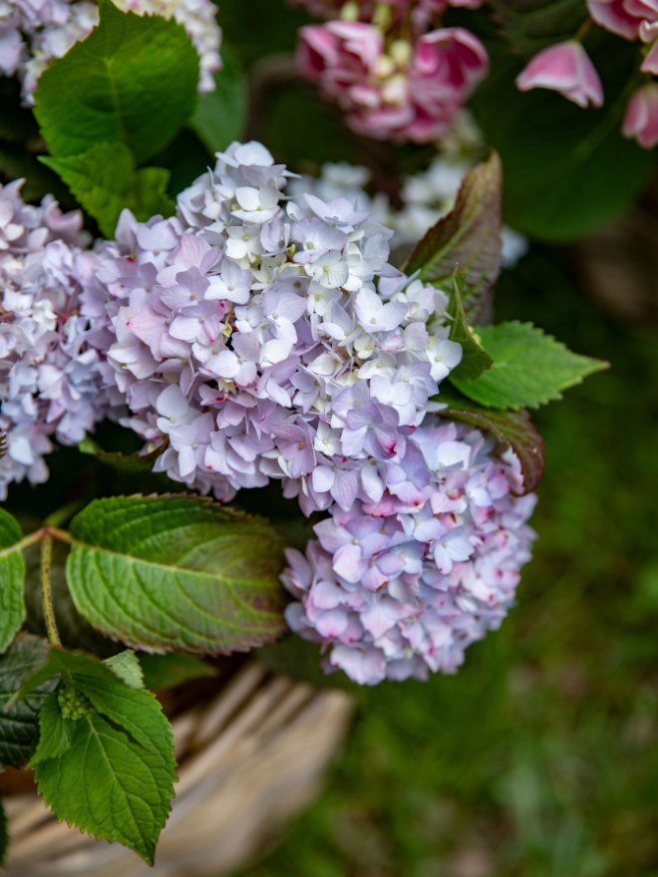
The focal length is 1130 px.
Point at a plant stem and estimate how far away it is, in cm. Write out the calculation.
Pixel: (48, 590)
Edges: (44, 533), (55, 648)
Span in pixels = sqrt((55 - 44)^2 + (648 - 533)^2) = 116 px
Physical span: about 4.9 cm
Depth = focal length * physical span / span in pixels = 1130 * 4.9 / 116 = 47.7 cm
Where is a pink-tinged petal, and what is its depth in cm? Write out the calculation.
Pixel: (564, 74)
Edges: (528, 64), (602, 86)
Span in pixels = sqrt((602 - 528)^2 + (86 - 64)^2) = 77 px
Physical span: about 3.7 cm
Depth = focal length * physical span / span in pixels = 1130 * 3.7 / 77 = 54.3 cm
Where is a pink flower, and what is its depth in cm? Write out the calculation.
Pixel: (393, 78)
Edges: (299, 62), (473, 88)
Span in pixels = sqrt((473 - 299)^2 + (88 - 62)^2) = 176 px
Physical span: about 9.6 cm
Depth = focal length * physical span / span in pixels = 1130 * 9.6 / 176 = 61.6 cm
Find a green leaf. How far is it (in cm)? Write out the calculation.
Pixel: (176, 575)
Edges: (71, 551), (284, 597)
Span in pixels = sqrt((284 - 71)^2 + (597 - 551)^2) = 218 px
Physical span: about 9.4 cm
Depth = focal length * physical span / span in pixels = 1130 * 9.4 / 218 = 48.7 cm
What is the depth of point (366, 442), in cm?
43.3
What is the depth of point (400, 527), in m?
0.453
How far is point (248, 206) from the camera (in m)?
0.442
